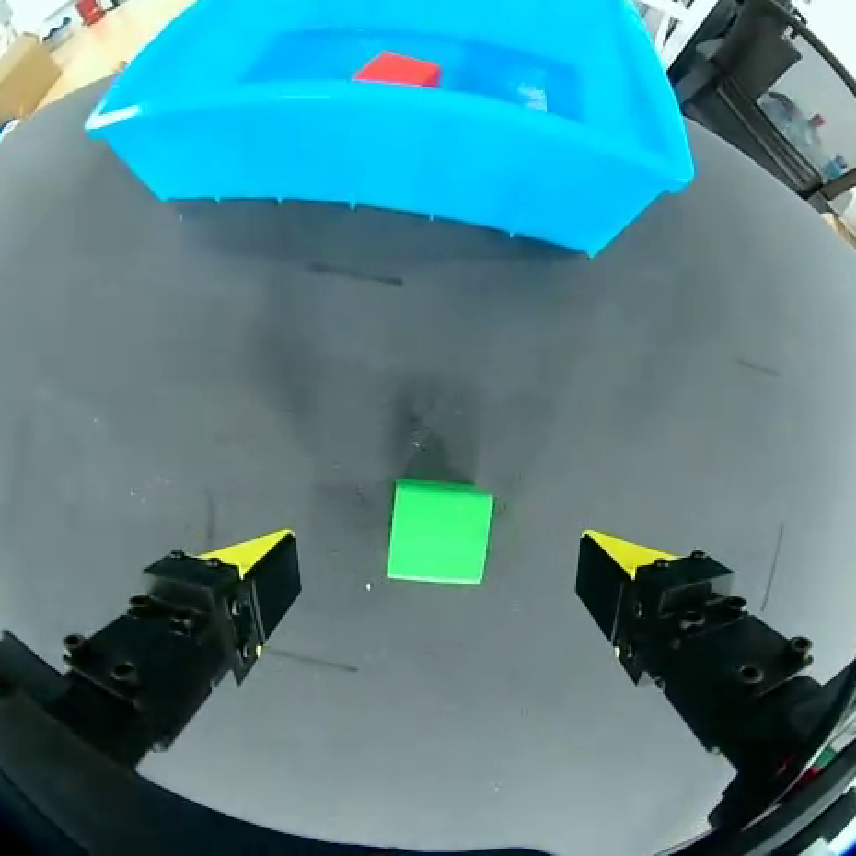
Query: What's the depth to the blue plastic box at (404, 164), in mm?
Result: Around 116 mm.
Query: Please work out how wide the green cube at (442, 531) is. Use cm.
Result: 2.8 cm wide.
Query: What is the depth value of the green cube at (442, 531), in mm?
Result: About 108 mm from the camera.
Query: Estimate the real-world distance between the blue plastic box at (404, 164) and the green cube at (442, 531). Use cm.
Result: Roughly 12.0 cm in a straight line.
